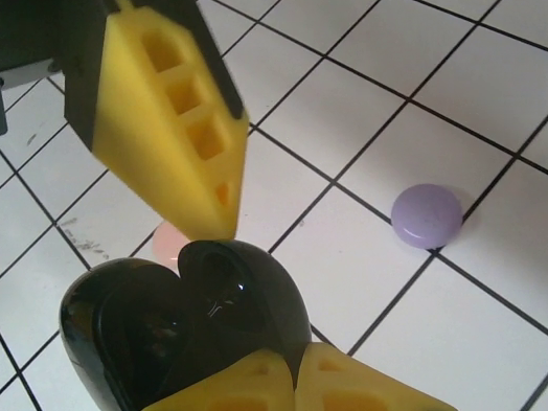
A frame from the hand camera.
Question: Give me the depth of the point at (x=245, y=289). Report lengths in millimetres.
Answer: About 83 millimetres from the camera.

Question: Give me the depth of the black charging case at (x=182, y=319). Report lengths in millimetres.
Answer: About 88 millimetres from the camera.

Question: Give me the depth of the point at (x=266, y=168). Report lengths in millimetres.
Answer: About 372 millimetres from the camera.

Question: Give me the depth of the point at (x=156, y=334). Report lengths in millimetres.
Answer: About 86 millimetres from the camera.

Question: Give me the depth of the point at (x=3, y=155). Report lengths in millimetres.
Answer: About 488 millimetres from the camera.

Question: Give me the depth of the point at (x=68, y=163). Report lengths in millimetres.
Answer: About 449 millimetres from the camera.

